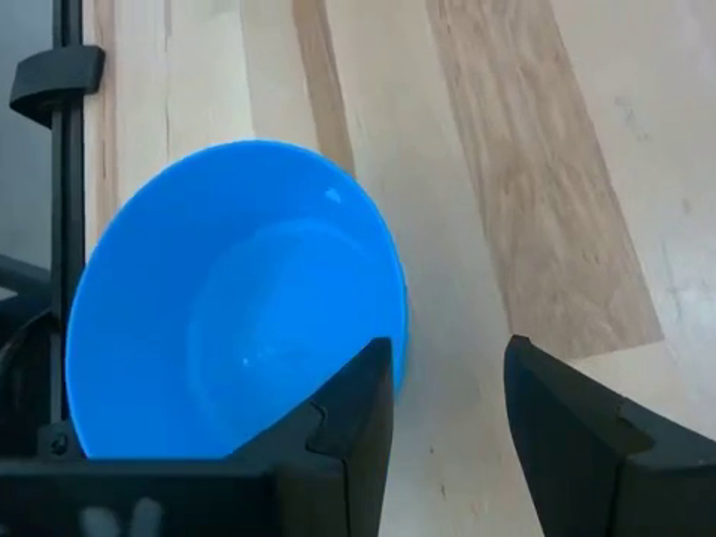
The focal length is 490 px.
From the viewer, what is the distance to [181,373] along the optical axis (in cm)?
17.6

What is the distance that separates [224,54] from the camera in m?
0.233

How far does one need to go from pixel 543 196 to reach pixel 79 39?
10.16 inches

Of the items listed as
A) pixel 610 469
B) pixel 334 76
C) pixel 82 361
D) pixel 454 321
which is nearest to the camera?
pixel 610 469

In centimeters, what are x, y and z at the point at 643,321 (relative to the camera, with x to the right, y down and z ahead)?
(9.0, 1.7, 14.4)

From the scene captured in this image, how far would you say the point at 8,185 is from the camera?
0.910 ft

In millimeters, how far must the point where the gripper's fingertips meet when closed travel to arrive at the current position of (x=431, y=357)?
61

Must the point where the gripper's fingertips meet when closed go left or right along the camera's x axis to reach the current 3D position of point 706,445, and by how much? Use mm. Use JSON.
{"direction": "right", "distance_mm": 23}

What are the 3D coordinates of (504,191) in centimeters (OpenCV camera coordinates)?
(5.3, -2.7, 16.9)

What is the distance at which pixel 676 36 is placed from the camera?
15.7 centimetres

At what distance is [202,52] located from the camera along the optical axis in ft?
0.782

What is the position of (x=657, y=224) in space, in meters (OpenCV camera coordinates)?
(0.096, -0.014, 0.148)

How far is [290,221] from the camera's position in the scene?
18.3 cm

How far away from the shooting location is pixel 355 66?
204mm

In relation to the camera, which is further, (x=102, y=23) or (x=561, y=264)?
(x=102, y=23)

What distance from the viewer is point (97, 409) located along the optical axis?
14.5 cm

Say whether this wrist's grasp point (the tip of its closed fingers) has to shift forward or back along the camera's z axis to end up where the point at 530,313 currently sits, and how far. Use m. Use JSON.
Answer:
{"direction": "forward", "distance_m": 0.050}

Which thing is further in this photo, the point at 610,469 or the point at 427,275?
the point at 427,275

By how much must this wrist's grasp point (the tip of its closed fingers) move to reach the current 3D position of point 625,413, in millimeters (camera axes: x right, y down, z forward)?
(18, 2, -41)

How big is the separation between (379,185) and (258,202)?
0.151 feet

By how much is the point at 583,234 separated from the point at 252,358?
12.7 cm

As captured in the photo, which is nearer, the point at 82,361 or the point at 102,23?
the point at 82,361

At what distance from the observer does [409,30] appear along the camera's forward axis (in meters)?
0.198

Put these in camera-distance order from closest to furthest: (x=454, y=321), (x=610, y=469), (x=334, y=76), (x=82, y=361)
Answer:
1. (x=610, y=469)
2. (x=82, y=361)
3. (x=454, y=321)
4. (x=334, y=76)

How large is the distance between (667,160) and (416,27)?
0.110 metres

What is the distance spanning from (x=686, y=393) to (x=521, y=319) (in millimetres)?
53

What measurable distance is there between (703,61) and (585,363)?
109 millimetres
